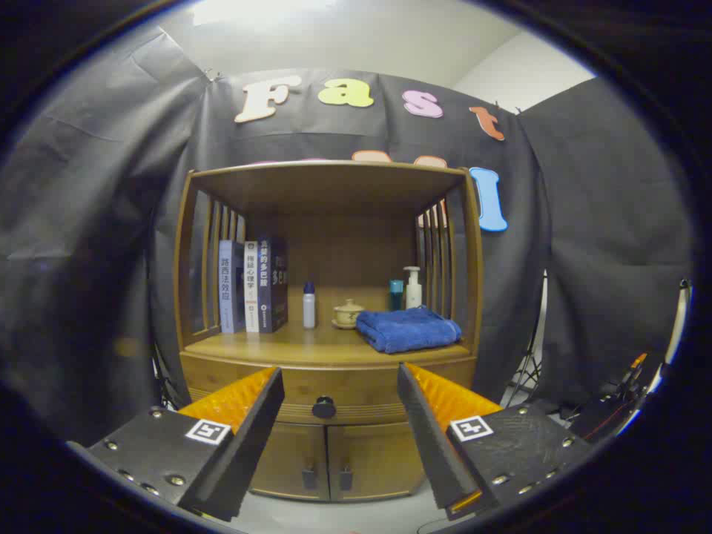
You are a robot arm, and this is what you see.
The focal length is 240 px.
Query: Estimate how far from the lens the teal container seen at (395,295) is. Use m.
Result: 0.655 m
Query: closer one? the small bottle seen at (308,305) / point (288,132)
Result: The small bottle seen at (308,305)
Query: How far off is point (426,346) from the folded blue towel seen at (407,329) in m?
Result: 0.052 m
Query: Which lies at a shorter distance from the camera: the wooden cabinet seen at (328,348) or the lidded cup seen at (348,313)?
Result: The wooden cabinet
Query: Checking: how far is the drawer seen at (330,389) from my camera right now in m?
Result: 0.342 m
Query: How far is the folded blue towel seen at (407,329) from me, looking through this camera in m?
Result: 0.416 m
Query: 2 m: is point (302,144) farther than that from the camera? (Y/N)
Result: N
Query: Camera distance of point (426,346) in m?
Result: 0.407 m
